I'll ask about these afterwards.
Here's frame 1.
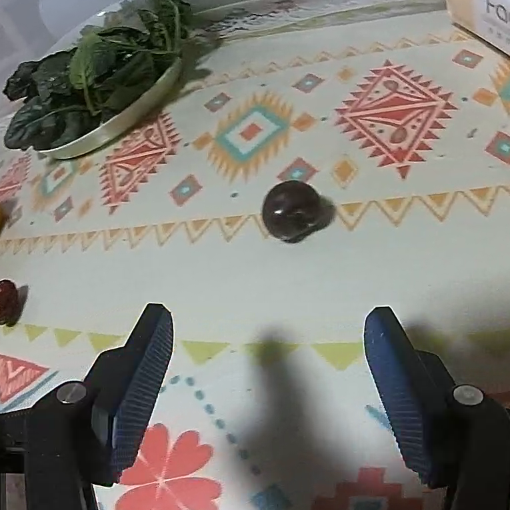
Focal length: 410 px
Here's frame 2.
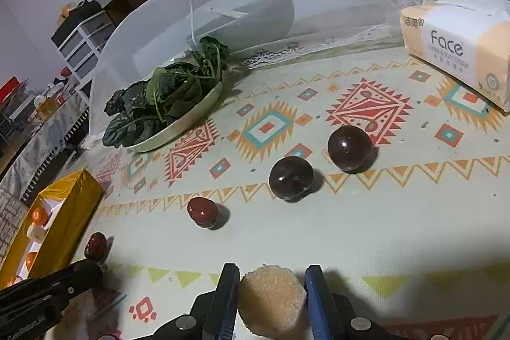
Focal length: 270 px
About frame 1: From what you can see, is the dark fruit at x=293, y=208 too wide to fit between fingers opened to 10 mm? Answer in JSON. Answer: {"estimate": true}
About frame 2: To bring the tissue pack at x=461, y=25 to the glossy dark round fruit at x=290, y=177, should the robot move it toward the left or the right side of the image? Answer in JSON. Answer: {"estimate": "left"}
